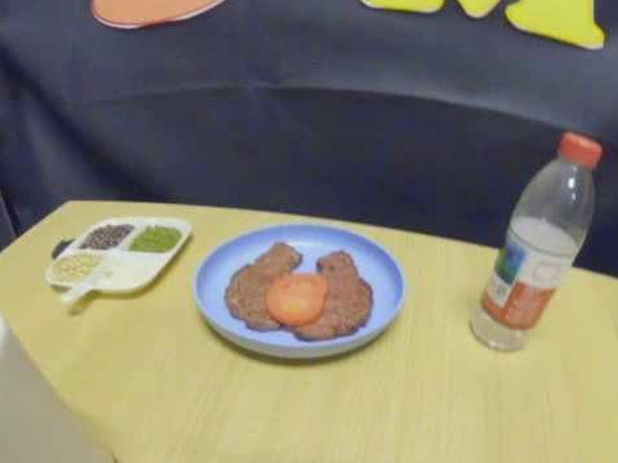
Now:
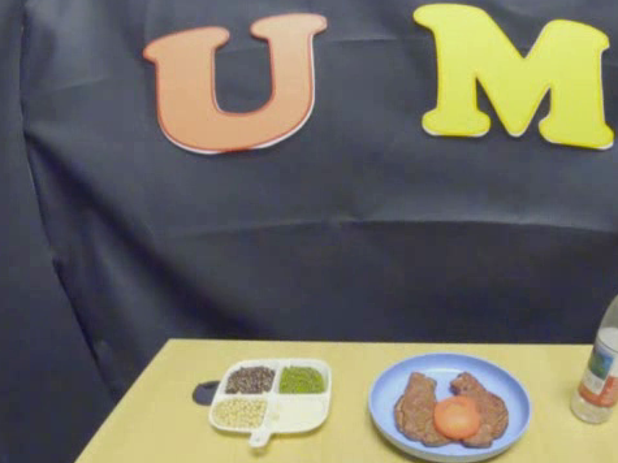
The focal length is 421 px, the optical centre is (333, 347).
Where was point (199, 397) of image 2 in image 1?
[56, 253]
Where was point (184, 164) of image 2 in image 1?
[108, 39]
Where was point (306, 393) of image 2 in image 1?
[150, 252]
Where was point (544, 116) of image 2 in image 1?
[513, 2]
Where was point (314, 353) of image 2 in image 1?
[187, 215]
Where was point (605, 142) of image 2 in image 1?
[592, 41]
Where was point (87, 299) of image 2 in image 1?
[11, 171]
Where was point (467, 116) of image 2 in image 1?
out of view
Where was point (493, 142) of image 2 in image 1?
[446, 20]
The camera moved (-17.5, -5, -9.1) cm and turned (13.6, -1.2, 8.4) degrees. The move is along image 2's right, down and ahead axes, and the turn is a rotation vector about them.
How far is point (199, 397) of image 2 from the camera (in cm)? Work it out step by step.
In image 1: (56, 253)
Lens distortion: too large to triangulate
Depth by eye ≈ 57.5 cm
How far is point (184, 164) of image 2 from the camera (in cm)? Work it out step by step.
In image 1: (108, 39)
Lens distortion: too large to triangulate
Depth by eye ≈ 63.5 cm
